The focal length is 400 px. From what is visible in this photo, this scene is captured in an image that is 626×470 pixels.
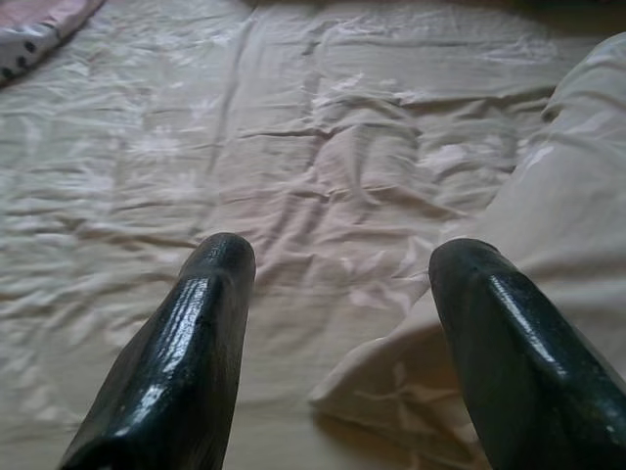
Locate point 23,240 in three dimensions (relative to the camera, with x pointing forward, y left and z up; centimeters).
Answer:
(46.4, 34.5, -0.6)

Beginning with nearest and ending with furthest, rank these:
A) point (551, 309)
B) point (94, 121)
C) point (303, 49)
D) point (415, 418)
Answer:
point (551, 309)
point (415, 418)
point (94, 121)
point (303, 49)

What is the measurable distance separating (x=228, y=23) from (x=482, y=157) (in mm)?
597

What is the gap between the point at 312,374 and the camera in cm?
35.2

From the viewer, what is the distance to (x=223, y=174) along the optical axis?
526 millimetres

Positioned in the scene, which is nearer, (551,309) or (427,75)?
(551,309)

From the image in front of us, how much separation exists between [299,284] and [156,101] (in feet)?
1.429

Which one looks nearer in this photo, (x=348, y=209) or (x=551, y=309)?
(x=551, y=309)

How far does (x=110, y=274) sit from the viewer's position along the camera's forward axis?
42.9 centimetres

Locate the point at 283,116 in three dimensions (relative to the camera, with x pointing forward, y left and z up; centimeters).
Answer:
(60.3, 4.6, 18.4)

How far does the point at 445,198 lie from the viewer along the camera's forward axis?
482mm

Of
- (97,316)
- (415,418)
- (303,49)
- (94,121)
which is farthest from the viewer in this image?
(303,49)

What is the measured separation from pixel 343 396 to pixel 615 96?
0.446 metres

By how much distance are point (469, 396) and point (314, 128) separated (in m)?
0.531

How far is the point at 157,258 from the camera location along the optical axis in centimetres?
44.0

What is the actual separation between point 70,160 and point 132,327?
1.024 ft

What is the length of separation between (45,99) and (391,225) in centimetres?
61.9

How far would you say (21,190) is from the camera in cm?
51.9

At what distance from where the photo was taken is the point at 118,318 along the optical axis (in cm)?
39.4

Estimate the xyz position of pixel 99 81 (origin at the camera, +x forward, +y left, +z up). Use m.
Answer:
(0.690, 0.379, 0.273)

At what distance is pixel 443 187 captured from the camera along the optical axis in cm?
49.7

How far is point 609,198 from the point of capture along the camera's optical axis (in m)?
0.328

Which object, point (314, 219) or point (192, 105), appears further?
point (192, 105)
